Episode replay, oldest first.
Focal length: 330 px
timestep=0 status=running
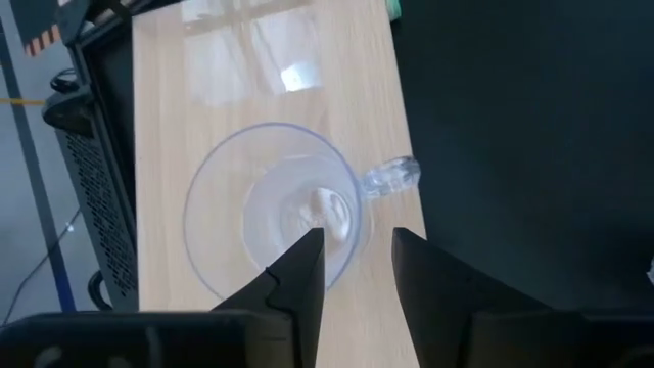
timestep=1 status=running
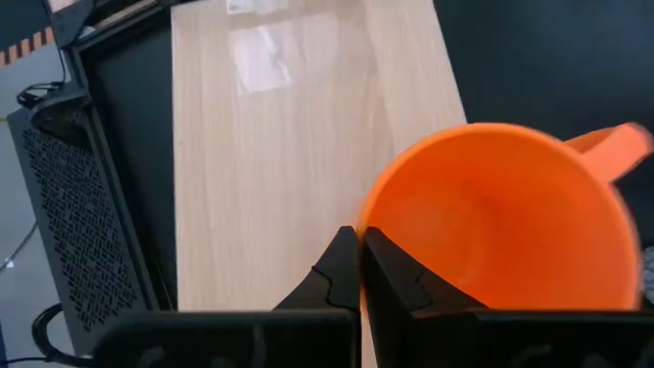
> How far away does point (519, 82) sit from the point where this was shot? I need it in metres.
0.359 metres
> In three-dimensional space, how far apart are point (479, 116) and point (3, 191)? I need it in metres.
1.829 metres
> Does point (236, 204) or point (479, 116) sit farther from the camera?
Point (479, 116)
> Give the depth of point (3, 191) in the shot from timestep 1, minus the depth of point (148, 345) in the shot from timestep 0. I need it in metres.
1.331 metres
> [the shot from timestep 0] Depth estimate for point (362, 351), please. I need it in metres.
0.187 metres
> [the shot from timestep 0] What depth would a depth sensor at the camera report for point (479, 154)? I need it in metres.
0.322 metres
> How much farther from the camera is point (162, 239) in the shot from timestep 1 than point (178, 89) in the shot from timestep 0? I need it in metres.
0.125 metres
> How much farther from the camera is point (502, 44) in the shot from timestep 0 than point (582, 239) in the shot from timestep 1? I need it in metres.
0.217 metres
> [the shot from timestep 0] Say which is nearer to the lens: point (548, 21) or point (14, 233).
Point (548, 21)
